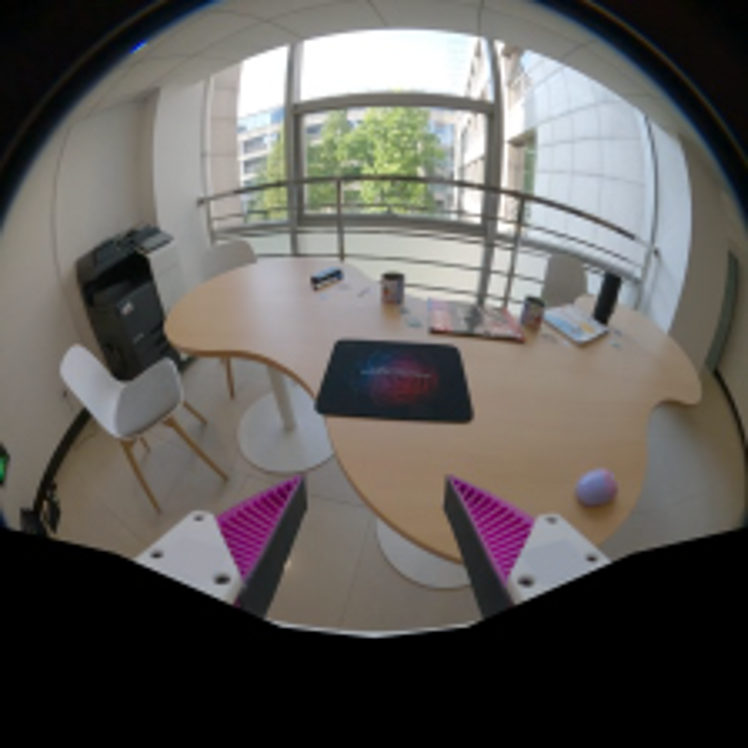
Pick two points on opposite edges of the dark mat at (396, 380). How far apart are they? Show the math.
Physical size ≈ 29.3 cm
Edges: (326, 376), (466, 385)
Size in the image = √((466 − 326)² + (385 − 376)²) = 140 px
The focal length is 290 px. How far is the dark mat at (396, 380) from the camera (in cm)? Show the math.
Depth = focal length × physical size / size in the image = 290 × 29.3 / 140 = 60.7 cm
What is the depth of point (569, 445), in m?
0.45
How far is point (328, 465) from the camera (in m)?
1.29
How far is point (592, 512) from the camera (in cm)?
33.5
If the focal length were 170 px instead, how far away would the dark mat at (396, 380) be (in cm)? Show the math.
Depth = focal length × physical size / size in the image = 170 × 29.3 / 140 = 35.6 cm
